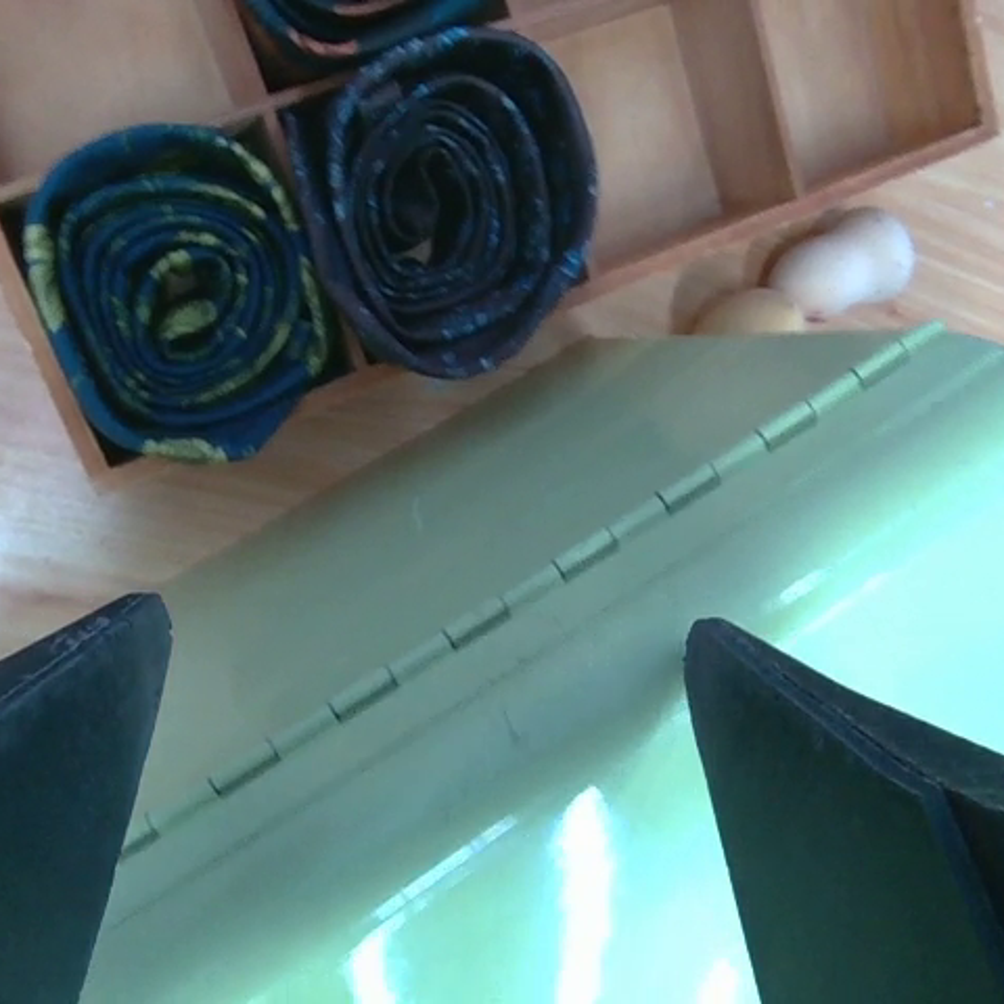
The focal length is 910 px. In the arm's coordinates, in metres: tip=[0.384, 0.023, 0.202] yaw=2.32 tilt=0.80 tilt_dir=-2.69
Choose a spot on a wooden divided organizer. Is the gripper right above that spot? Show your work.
Wooden divided organizer: at (766, 105)
Going straight down, the gripper lands at: (285, 502)
Gap right in the picture: about 0.163 m
Gap up in the picture: about 0.142 m
Picture right, in the arm's axes = (cos(yaw), sin(yaw)) = (cos(2.32), sin(2.32)) = (-0.681, 0.732)
Picture up, in the arm's axes = (-sin(yaw), cos(yaw)) = (-0.732, -0.681)
Move = gap right * picture right + gap up * picture up = 0.163 * (-0.681, 0.732) + 0.142 * (-0.732, -0.681) = (-0.215, 0.023) m
Target = tip + move = (0.384, 0.023) + (-0.215, 0.023) = (0.169, 0.046) m
Length of the move = sqrt((-0.215)^2 + 0.023^2) = 0.216 m
Lined up (within 0.02 m)? 0.216 >= 0.02, so no
